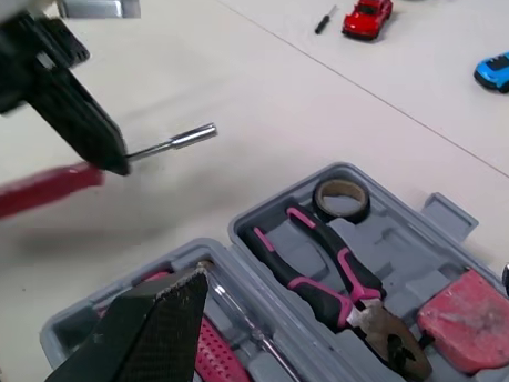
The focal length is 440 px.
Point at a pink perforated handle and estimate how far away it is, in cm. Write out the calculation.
Location: (219, 367)
Edges: (201, 376), (233, 352)
Apparent size = √((233 - 201)² + (376 - 352)²) = 40 px
Physical size ≈ 2.2 cm
Depth = focal length · physical size / apparent size = 440 · 2.2 / 40 = 24.2 cm
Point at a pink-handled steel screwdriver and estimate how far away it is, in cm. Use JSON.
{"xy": [46, 187], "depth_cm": 30.4}
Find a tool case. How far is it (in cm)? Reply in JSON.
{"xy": [413, 250], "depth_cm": 30.8}
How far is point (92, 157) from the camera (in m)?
0.295
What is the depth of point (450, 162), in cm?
38.5
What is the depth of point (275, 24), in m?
0.541
